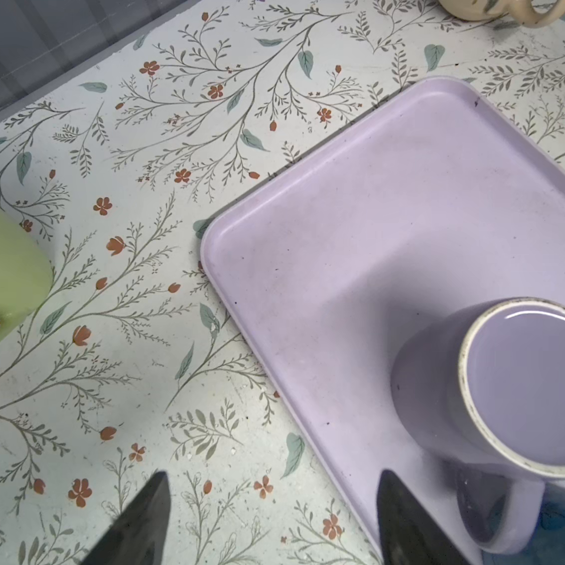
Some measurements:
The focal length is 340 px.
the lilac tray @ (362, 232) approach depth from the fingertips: 0.200 metres
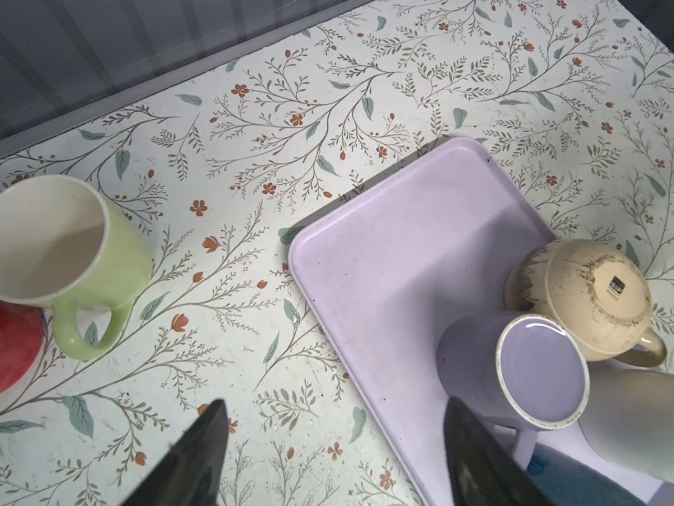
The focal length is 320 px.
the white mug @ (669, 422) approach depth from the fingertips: 0.091 metres
